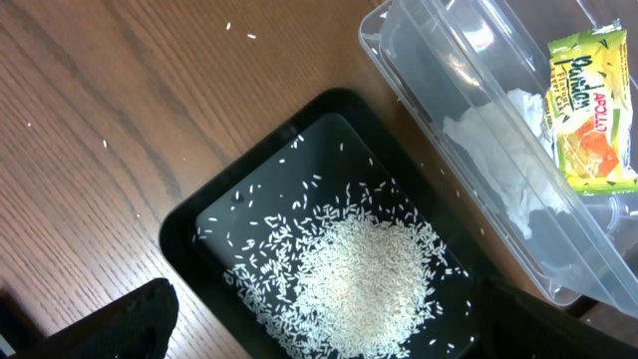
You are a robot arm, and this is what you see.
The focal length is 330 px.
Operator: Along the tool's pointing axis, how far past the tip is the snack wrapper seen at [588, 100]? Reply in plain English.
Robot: The remaining forward travel before the fingers are even with the snack wrapper seen at [588, 100] is 18.7 centimetres.
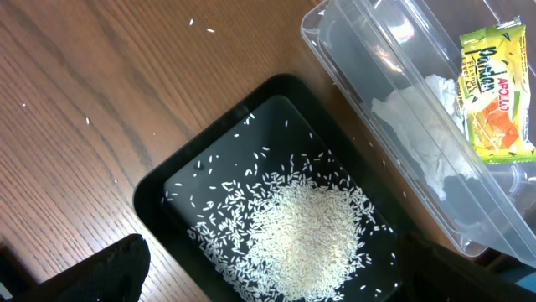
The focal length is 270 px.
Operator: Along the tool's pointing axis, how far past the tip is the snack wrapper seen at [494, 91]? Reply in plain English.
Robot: The remaining forward travel before the fingers are even with the snack wrapper seen at [494, 91] is 18.6 centimetres.
